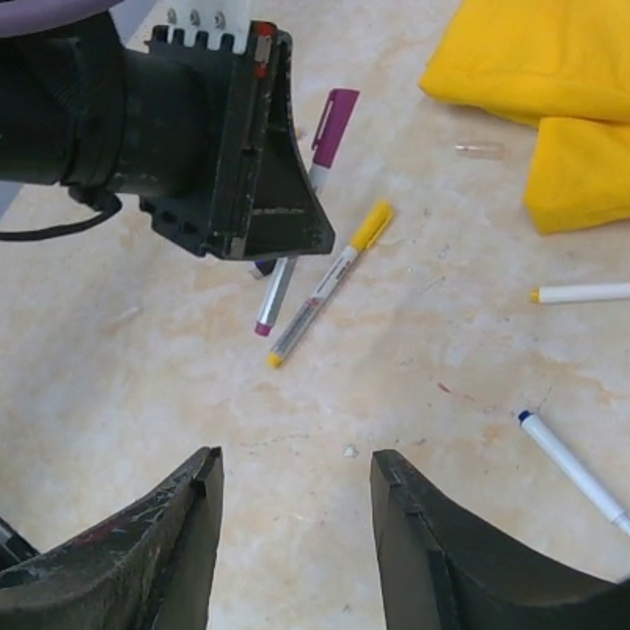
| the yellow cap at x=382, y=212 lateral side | right |
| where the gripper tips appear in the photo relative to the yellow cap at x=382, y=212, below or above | below |
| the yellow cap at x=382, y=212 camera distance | 43.0 cm |
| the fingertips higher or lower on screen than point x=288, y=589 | higher |
